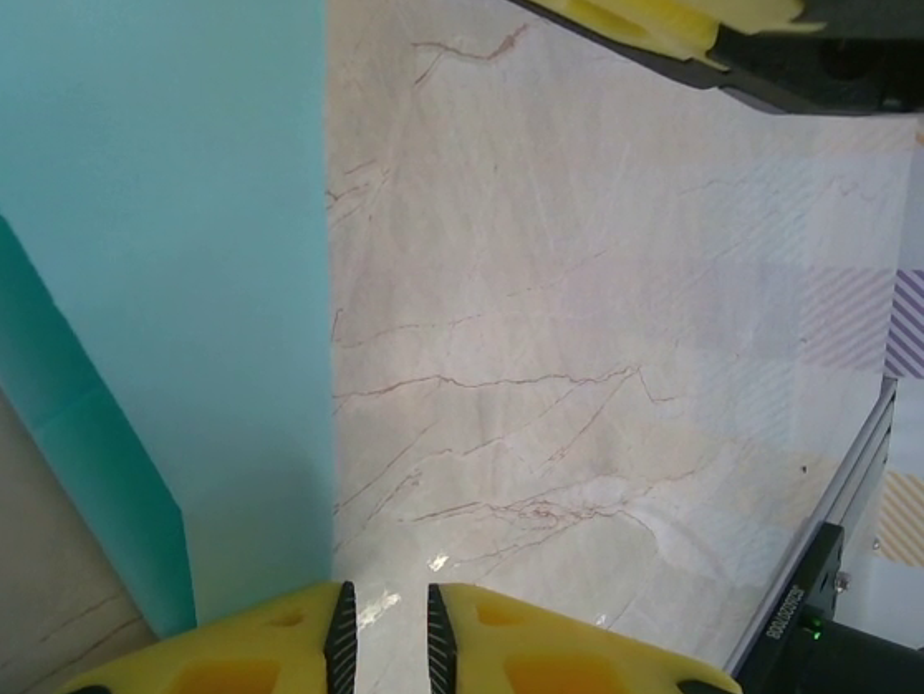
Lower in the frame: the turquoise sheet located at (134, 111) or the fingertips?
the fingertips

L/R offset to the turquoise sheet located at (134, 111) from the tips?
left 26mm

